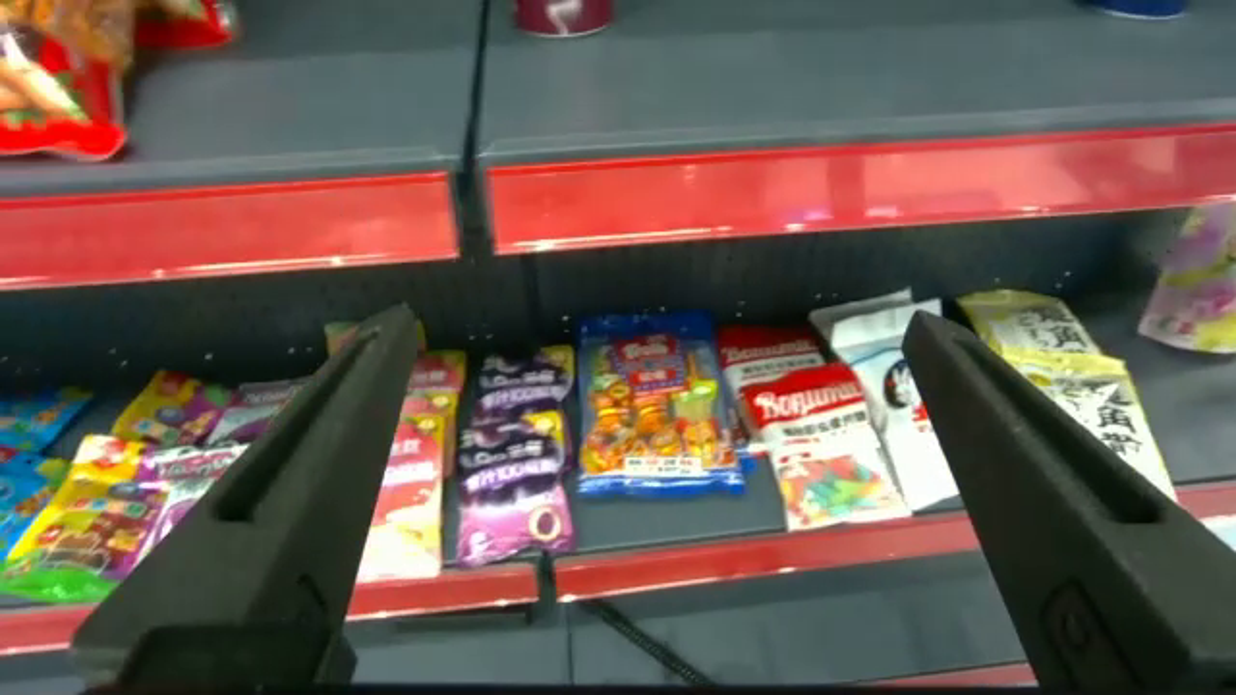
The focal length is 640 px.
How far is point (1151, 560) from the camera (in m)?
0.071
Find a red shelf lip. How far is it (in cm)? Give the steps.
Pixel: (599, 203)
Endpoints: (860, 146), (866, 227)
Size in the image = sqrt((866 - 860)**2 + (227 - 146)**2) = 81 px
Real size ~ 3.9 cm
Depth = focal length * real size / size in the image = 640 * 3.9 / 81 = 30.8 cm
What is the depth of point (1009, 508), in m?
0.092
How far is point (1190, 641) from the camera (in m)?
0.063
